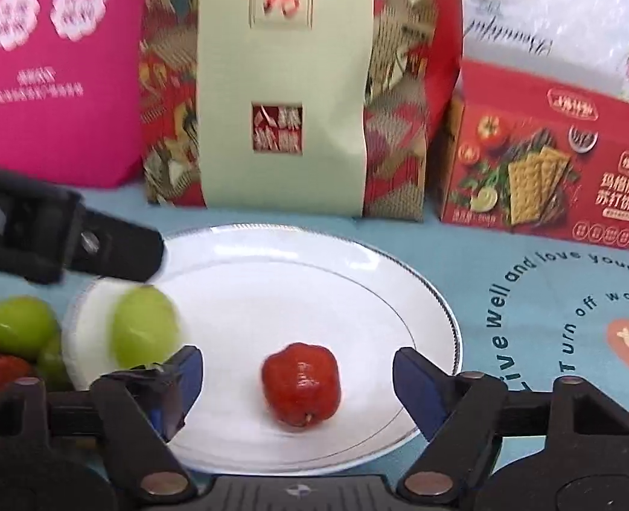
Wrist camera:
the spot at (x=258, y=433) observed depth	188 millimetres.
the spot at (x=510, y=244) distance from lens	373 millimetres.
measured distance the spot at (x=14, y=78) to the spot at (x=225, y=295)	346 millimetres.
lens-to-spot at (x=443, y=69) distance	371 millimetres.
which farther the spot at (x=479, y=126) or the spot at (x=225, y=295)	The spot at (x=479, y=126).
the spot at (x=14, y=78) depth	370 millimetres.
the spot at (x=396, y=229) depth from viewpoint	381 millimetres.
